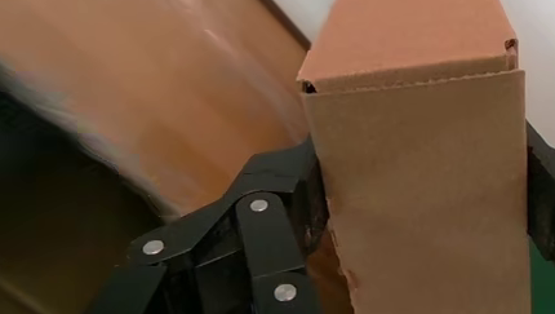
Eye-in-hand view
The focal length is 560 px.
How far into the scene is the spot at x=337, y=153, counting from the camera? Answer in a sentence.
The spot at x=337, y=153 lies at roughly 14.5 centimeters from the camera.

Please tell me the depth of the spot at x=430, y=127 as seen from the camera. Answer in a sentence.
Seen from the camera, the spot at x=430, y=127 lies at a depth of 13.5 centimeters.

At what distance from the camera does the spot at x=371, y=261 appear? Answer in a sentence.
The spot at x=371, y=261 has a depth from the camera of 16.2 centimeters.

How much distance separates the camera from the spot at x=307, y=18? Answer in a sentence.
Looking through the camera, the spot at x=307, y=18 is about 36.1 centimeters away.

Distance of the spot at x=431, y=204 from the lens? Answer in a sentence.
The camera sees the spot at x=431, y=204 at a depth of 14.7 centimeters.

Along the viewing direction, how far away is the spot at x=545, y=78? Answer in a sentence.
Seen from the camera, the spot at x=545, y=78 lies at a depth of 35.6 centimeters.

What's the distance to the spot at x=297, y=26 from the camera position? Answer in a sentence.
The distance from the camera to the spot at x=297, y=26 is 36.6 centimeters.

